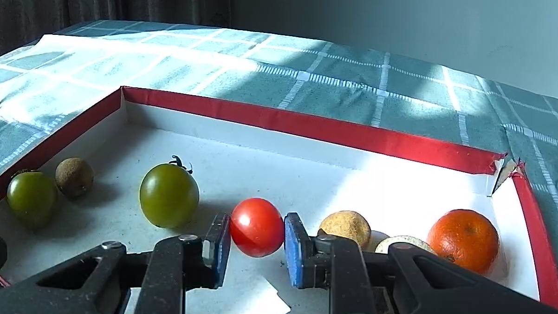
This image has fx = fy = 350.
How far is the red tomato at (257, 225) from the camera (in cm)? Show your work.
Actual size: about 2.4 cm
Opposite edges: (257, 198), (257, 257)
Size in the image = 257 - 198 = 59 px
Depth = focal length * actual size / size in the image = 350 * 2.4 / 59 = 14.2 cm
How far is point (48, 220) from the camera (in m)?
0.182
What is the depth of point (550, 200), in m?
0.208
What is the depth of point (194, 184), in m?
0.189
